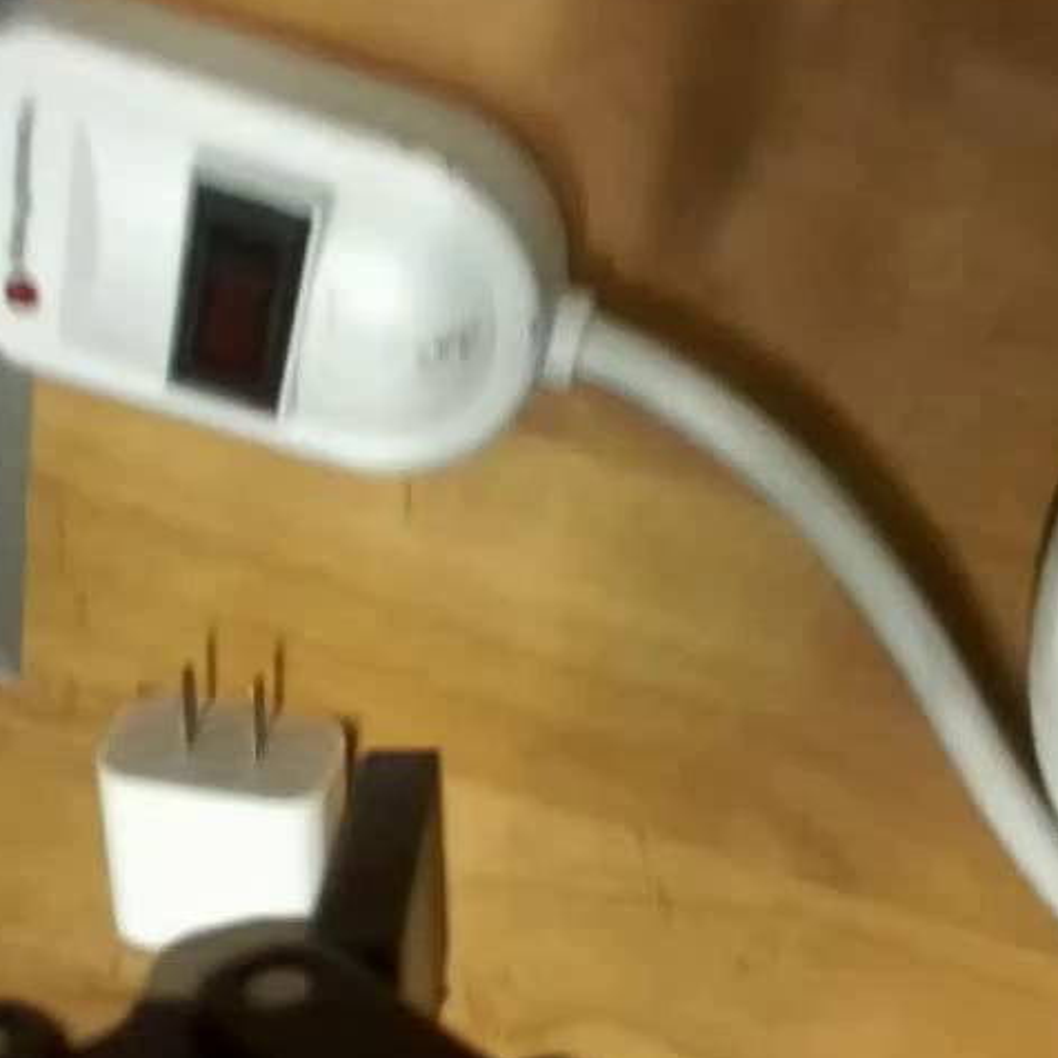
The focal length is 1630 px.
If I'm looking through this camera, how far away is the rocker switch? Roughly is fine. Say it as you would aloud.
Twenty-three centimetres.

More than 3 centimetres wide: is that true of the rocker switch? Write 1 for yes and 0 for no.
0

What would a ruler say the rocker switch is, lengthwise? Roughly is fine. Say it as you would aloud.
Three centimetres.

